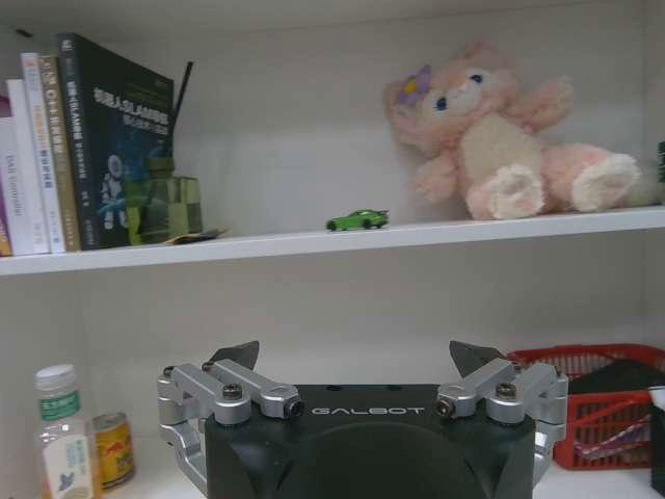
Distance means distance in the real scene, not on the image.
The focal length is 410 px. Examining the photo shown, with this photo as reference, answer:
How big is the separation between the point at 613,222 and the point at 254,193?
501 mm

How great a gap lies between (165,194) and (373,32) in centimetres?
41.0

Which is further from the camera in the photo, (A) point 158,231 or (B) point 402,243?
(A) point 158,231

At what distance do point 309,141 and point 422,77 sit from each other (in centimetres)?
19.9

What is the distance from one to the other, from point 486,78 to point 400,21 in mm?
184

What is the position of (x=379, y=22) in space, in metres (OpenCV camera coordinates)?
(0.074, -0.369, 0.645)

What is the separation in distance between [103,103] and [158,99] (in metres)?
0.119

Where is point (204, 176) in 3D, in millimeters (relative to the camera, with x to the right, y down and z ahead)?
(-214, -131, 677)

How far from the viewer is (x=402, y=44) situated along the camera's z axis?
64.8cm

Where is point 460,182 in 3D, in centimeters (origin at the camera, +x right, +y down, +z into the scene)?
(18.3, -10.4, 58.8)

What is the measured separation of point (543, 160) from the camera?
1.761ft

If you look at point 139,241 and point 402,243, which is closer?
point 402,243

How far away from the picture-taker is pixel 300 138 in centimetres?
66.8

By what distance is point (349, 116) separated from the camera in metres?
0.662

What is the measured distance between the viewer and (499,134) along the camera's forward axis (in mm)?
554

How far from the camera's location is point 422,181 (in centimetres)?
58.5

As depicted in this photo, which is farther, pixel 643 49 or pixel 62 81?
pixel 643 49

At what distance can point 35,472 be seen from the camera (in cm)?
57.9

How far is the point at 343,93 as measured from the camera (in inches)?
25.92

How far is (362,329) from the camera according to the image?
2.287 feet

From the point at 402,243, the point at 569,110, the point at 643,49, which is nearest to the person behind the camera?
the point at 402,243

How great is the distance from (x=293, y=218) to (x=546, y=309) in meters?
0.453

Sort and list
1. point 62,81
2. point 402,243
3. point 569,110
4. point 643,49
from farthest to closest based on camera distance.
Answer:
point 643,49 → point 569,110 → point 62,81 → point 402,243
